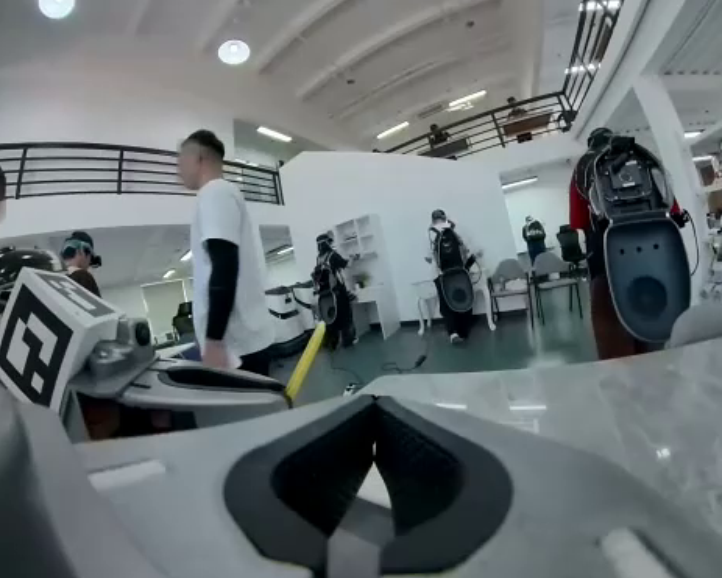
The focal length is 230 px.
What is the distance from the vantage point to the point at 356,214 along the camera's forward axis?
370.0 centimetres

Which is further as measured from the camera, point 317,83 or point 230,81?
point 317,83

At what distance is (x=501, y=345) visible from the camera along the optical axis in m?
2.130

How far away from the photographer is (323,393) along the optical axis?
85.97 inches

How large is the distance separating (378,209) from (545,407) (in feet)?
11.474

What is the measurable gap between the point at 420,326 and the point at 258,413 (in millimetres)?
3477

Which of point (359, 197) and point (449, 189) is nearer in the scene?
point (449, 189)

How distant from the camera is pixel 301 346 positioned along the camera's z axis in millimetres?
3712

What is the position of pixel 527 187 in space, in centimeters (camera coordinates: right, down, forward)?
(318.0, -194.6, 367.3)

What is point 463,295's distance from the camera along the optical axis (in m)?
2.569

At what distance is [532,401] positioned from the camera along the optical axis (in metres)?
0.353

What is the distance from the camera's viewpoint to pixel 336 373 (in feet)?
8.551

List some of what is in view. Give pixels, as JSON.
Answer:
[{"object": "knife", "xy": [301, 362]}]

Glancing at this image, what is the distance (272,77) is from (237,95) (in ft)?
3.092

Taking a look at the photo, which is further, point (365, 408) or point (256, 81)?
point (256, 81)

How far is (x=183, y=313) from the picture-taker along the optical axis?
9.846 feet

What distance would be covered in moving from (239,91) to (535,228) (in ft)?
21.101

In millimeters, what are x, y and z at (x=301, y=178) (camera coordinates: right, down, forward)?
(-1138, -2076, 4153)
